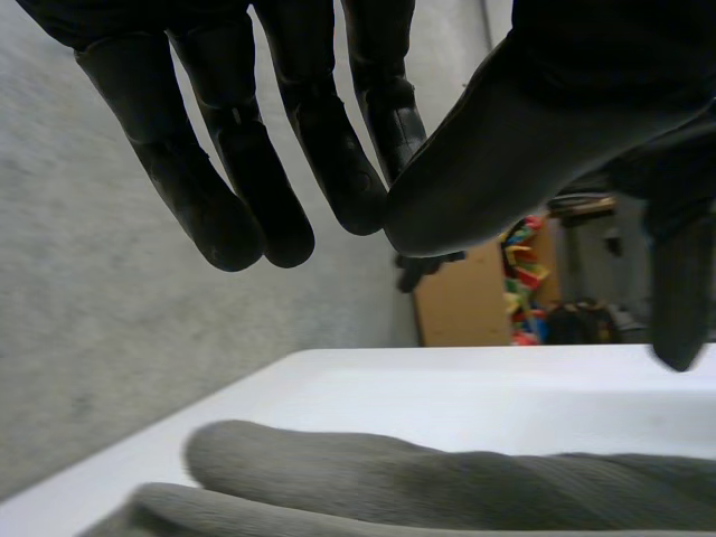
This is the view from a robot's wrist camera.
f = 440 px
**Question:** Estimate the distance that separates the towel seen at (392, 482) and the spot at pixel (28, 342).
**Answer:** Around 52.5 cm.

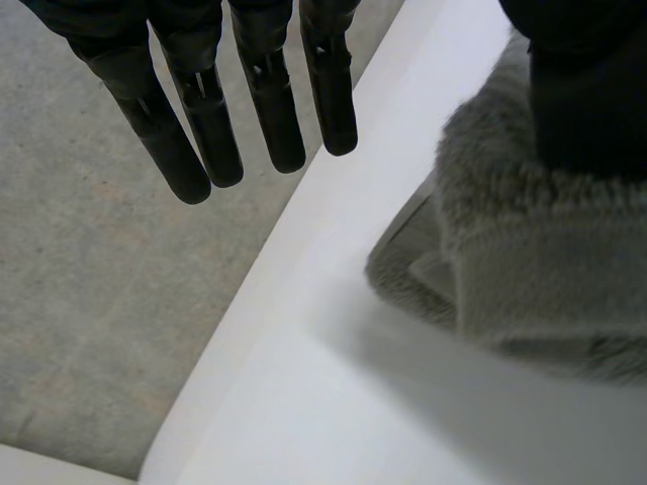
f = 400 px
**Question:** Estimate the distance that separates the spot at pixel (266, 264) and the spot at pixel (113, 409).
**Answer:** Around 25.6 cm.

